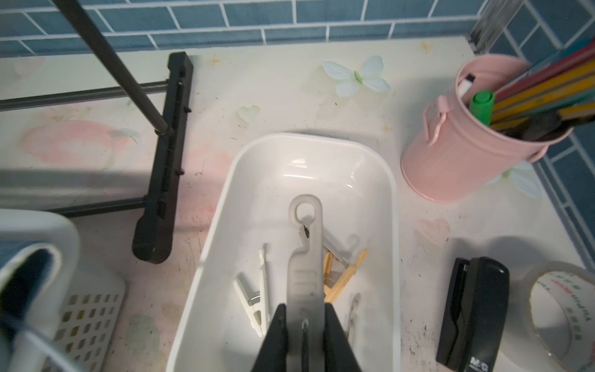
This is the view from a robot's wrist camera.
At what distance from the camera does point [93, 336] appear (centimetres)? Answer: About 18cm from the camera.
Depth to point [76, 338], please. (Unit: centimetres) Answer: I'd say 16cm.
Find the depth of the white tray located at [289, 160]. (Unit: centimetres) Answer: The camera is 25cm from the white tray located at [289, 160].
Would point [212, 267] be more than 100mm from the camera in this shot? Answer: yes
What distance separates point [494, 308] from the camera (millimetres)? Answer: Somewhere near 184mm.
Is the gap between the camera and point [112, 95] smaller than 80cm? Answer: yes
